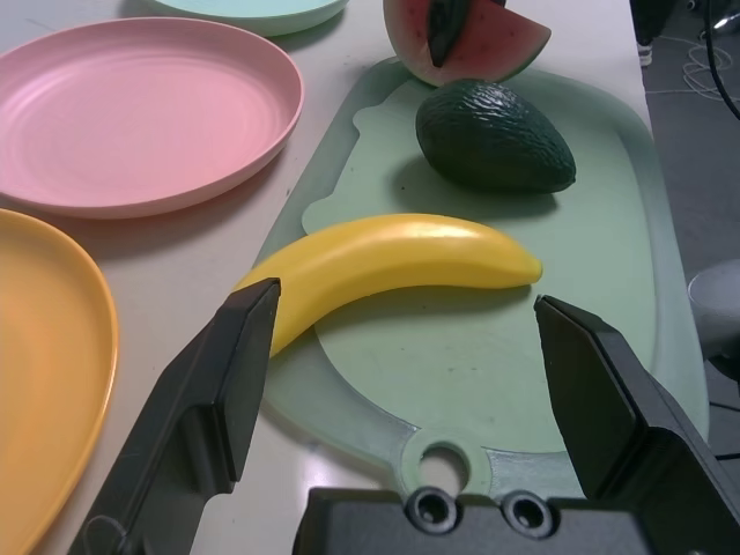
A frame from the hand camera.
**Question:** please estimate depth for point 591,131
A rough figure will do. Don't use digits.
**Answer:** thirty-two centimetres

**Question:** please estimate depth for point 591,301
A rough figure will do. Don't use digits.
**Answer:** twenty-three centimetres

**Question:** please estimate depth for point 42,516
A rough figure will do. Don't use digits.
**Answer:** fifteen centimetres

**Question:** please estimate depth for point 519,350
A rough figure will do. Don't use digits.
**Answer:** twenty-one centimetres

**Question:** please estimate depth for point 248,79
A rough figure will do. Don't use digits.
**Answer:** thirty-three centimetres

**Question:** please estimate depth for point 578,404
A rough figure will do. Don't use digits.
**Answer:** ten centimetres

